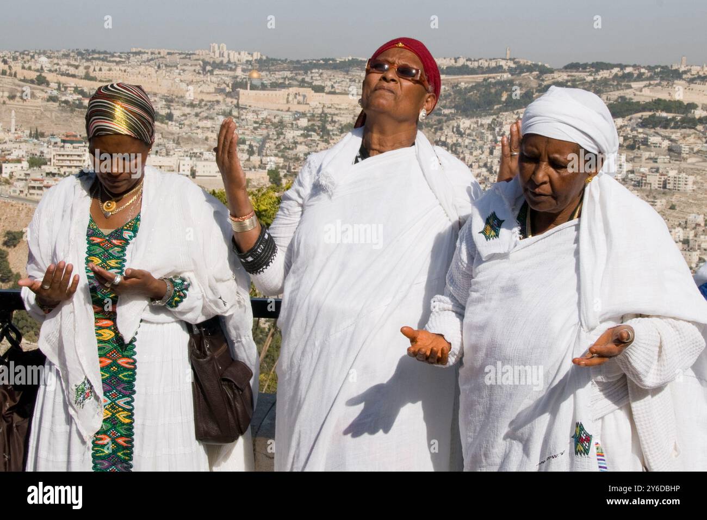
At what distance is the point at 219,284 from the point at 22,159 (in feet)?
163

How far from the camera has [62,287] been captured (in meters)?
2.18

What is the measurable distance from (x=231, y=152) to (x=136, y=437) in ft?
3.03

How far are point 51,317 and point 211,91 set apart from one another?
74.2 meters

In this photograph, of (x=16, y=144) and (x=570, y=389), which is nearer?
(x=570, y=389)

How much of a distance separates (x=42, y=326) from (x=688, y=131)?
4272 cm

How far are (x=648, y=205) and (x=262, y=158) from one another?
162 ft

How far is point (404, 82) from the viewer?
7.79 feet

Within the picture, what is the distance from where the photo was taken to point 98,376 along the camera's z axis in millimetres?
2273

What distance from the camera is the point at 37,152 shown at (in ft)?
157

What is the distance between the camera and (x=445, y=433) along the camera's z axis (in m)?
2.31

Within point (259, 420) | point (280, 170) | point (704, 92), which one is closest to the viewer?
point (259, 420)

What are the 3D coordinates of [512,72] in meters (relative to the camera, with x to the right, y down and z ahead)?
(11.84, -13.95, 56.09)

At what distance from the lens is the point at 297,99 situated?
74.2 m

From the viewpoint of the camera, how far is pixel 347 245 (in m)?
2.32

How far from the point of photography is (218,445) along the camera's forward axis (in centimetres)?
253

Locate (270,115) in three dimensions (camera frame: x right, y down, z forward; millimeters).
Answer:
(-7395, -12790, 66750)

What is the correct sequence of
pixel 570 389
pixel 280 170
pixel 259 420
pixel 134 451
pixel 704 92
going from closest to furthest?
pixel 570 389
pixel 134 451
pixel 259 420
pixel 280 170
pixel 704 92

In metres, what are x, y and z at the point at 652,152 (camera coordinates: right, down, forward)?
(14.81, -5.34, 37.28)

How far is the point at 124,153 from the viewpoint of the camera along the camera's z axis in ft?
7.40

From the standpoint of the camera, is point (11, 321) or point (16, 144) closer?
point (11, 321)

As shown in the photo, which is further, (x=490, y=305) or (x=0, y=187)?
(x=0, y=187)

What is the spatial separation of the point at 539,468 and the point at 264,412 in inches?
48.5
